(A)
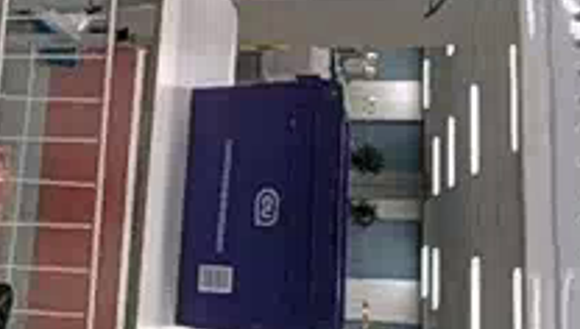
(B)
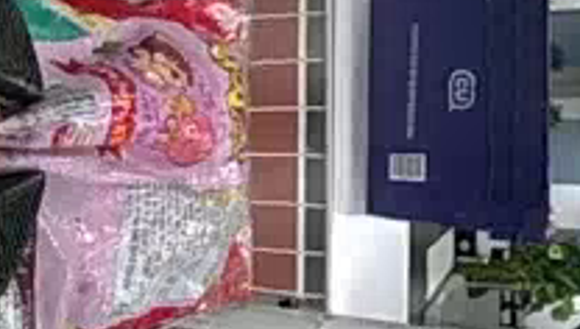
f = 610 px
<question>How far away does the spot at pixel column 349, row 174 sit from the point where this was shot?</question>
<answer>about 1.13m</answer>
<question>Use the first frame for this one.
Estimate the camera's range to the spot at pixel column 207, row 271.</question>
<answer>about 1.22m</answer>
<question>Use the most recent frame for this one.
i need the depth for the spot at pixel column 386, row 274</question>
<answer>about 1.36m</answer>
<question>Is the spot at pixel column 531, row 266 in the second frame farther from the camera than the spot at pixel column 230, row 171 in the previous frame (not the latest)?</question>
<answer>yes</answer>
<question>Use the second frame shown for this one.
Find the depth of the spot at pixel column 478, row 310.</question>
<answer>about 8.06m</answer>
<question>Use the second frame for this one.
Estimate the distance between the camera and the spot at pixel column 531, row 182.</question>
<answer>about 1.07m</answer>
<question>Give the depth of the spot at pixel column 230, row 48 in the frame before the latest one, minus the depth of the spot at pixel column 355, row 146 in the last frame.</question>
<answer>0.45m</answer>
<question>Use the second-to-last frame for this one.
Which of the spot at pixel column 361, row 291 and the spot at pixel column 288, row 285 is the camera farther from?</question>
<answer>the spot at pixel column 361, row 291</answer>
